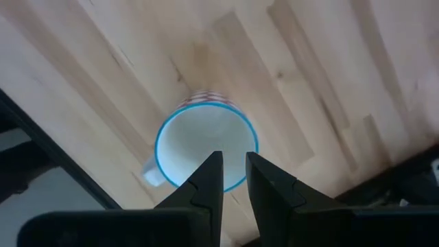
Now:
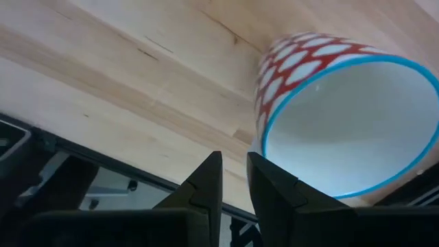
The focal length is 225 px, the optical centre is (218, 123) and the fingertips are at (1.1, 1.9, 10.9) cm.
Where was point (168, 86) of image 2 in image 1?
[119, 87]
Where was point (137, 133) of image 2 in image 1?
[75, 113]
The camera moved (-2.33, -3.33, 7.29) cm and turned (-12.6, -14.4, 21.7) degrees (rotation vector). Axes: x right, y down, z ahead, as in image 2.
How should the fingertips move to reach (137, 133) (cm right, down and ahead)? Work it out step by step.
Same point in image 1: (75, 113)
Lens distortion: small
With the camera's turn undone = (75, 113) rotated by (12.6, 14.4, -21.7) degrees = (140, 106)
Shift in y = 106 - 133 = -27 px
Pixels from centre = 106 - 123 = -17 px
Depth = (focal length · move down - pixels from centre · move ahead) / shift = (225 · (-3.33) - (-17) · 7.29) / (-27) = (-749.25 - (-123.93)) / (-27) = -625.32 / (-27) = 23.2 cm
Right of the camera = (x - centre x) · depth / focal length = (137 - 218) · 23.2 / 225 = -8.4 cm
Down from the camera = (y - centre y) · depth / focal length = (133 - 123) · 23.2 / 225 = 1.0 cm
Offset = (right, down, depth) - fingertips = (-8.4, 1.0, 23.2) - (1.1, 1.9, 10.9) = (-9.5, -0.9, 12.3) cm
If I closed now, would that point be between the fingertips? no
